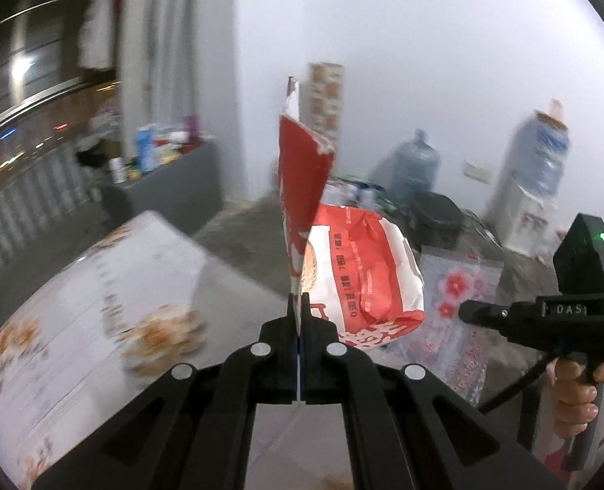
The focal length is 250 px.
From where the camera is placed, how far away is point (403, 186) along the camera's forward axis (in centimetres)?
129.5

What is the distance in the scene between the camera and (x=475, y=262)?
0.19 m

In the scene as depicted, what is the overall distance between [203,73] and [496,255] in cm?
187.4

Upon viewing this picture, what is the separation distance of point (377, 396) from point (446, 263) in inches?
7.25

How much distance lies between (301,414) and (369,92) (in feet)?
5.07

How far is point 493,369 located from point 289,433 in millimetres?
850

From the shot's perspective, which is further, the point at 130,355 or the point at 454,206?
the point at 454,206

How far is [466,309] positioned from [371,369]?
6.36 inches

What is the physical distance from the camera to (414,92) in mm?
1117

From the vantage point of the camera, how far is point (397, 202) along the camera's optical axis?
1361mm

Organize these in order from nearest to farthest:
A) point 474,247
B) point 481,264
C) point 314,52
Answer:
point 481,264 → point 474,247 → point 314,52

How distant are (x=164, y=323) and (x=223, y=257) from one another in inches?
33.52

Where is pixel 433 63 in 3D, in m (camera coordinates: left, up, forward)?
(-0.728, 0.990, 0.959)

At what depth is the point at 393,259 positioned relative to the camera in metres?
0.19

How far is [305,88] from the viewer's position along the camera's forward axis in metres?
1.40

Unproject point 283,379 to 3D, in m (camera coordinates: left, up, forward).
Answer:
(0.005, -0.040, 0.067)

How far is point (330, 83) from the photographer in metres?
1.19

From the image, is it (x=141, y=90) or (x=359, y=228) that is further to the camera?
(x=141, y=90)

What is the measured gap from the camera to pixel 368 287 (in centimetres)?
17.3

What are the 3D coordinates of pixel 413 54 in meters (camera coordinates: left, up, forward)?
(-0.622, 1.050, 0.983)

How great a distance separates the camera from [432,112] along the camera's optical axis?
44.69 inches

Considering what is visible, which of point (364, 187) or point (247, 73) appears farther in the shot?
point (364, 187)

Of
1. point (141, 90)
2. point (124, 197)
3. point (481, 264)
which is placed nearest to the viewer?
point (481, 264)
